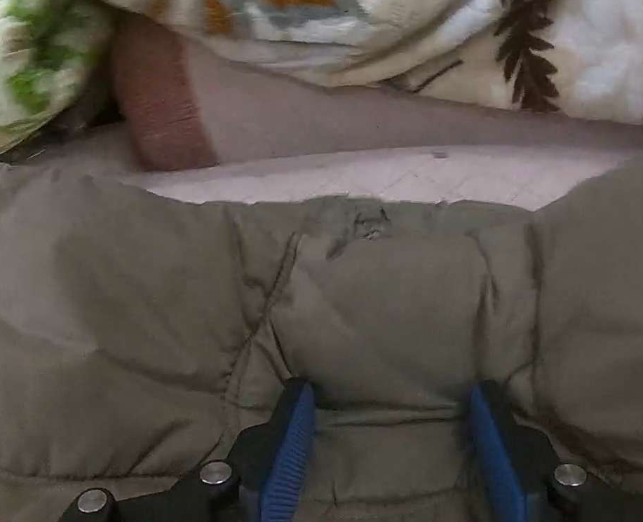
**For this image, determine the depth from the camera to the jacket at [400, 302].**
11.8 cm

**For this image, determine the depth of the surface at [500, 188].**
24.4 cm

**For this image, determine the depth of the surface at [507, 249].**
12.5 cm

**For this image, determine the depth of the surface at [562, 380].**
9.7 cm

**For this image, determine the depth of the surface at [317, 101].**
29.7 cm

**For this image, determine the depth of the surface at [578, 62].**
23.3 cm

